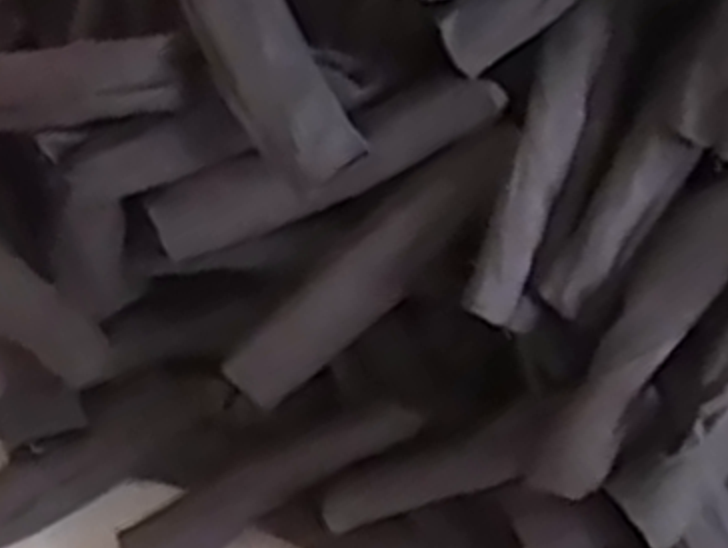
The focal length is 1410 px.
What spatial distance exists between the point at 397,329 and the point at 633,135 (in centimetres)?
13.0

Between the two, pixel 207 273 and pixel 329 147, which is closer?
pixel 329 147

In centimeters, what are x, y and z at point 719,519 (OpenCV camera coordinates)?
(13.7, 9.5, 54.2)

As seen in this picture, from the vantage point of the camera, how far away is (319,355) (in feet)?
1.84

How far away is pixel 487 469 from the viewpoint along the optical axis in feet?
1.80

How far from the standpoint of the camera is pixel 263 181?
1.752ft

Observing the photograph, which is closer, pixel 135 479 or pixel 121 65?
pixel 121 65

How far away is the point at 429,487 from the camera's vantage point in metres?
0.56

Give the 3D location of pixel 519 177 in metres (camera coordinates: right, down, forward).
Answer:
(0.057, -0.035, 0.515)

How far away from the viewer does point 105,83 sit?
534mm

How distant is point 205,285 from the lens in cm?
60.1

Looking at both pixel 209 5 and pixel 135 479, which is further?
pixel 135 479

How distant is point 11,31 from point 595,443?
28.8 cm

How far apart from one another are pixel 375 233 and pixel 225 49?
0.296 ft

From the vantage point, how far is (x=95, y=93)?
0.54m

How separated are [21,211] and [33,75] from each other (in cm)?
6.1

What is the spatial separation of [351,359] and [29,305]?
131 mm

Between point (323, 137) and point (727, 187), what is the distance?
5.65 inches

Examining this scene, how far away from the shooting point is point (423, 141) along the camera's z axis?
525 mm

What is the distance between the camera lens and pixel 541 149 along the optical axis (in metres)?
0.51

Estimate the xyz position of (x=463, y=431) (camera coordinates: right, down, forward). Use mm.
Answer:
(39, 62, 558)
